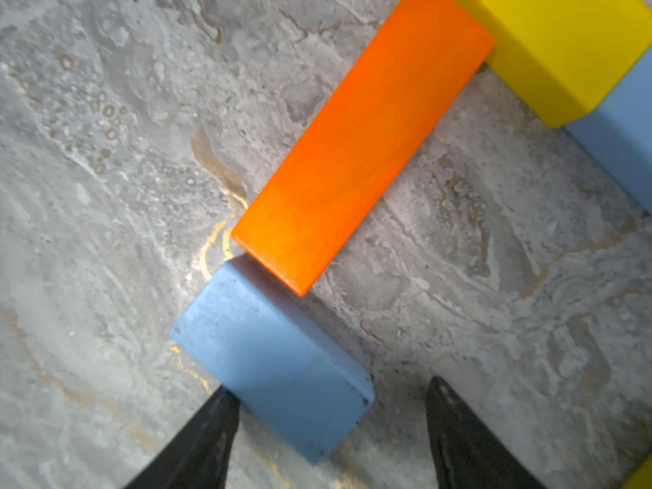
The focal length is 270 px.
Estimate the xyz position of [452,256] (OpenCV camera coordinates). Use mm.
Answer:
(44, 4, 93)

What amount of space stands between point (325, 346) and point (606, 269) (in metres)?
0.100

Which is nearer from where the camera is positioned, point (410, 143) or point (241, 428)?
point (410, 143)

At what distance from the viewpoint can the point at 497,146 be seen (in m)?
0.090

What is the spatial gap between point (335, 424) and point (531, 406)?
71mm

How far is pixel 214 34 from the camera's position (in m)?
0.091

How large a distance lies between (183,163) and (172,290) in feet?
0.135

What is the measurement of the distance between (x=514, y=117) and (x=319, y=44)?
0.069 meters

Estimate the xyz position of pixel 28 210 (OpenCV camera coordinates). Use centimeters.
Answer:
(-10.4, -1.1, 10.0)

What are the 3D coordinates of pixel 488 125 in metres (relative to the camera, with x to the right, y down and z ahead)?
(0.055, -0.037, 0.090)

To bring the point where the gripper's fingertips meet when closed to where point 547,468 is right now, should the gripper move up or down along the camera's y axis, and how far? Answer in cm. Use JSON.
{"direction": "down", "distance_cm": 2.5}

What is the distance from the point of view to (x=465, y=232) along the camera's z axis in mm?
92

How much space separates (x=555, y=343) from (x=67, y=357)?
17.4cm

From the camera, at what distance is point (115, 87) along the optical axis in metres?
0.094

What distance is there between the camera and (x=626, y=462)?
9.4cm

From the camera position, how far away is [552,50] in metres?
0.073

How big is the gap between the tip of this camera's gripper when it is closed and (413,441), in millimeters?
32

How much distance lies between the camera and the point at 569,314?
93mm

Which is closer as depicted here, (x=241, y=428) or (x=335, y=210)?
(x=335, y=210)

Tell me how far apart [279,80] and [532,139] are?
0.287 ft

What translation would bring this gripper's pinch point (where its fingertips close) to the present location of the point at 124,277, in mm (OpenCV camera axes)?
(-75, -38, 3)

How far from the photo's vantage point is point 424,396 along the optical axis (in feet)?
0.317

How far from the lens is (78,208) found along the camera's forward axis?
0.098m

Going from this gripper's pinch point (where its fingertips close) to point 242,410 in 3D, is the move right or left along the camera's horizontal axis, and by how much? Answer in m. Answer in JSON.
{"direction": "left", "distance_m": 0.034}
